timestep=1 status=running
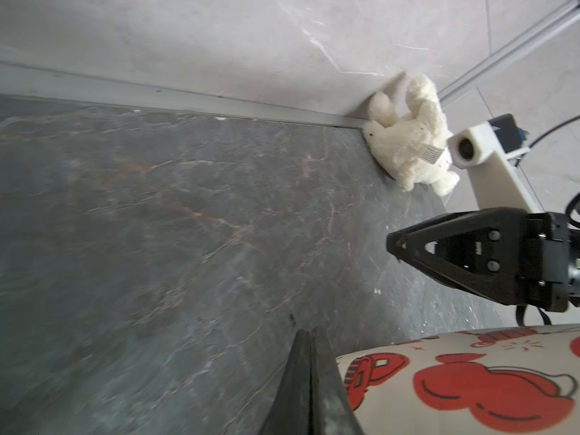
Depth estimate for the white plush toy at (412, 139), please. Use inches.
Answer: 14.0
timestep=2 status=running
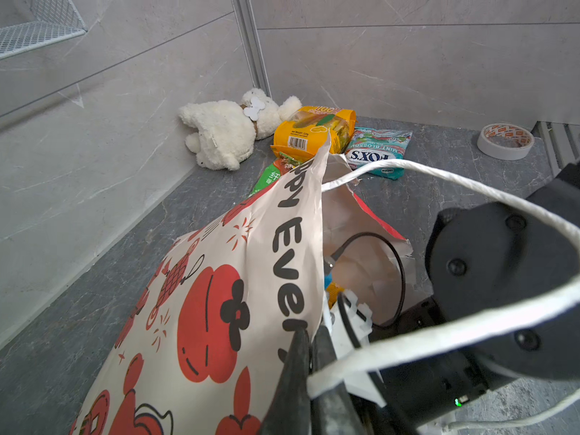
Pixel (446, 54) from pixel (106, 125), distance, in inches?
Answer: 27.5
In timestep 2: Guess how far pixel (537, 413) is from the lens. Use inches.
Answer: 9.0
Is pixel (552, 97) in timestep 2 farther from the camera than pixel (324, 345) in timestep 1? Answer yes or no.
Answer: yes
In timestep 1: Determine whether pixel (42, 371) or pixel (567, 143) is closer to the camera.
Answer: pixel (42, 371)
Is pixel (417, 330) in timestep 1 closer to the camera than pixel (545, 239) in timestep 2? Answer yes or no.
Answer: no
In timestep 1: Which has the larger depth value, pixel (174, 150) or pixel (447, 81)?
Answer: pixel (447, 81)
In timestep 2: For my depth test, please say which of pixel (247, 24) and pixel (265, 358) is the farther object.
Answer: pixel (247, 24)
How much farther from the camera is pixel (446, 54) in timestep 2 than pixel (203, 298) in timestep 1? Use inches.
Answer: 13.2
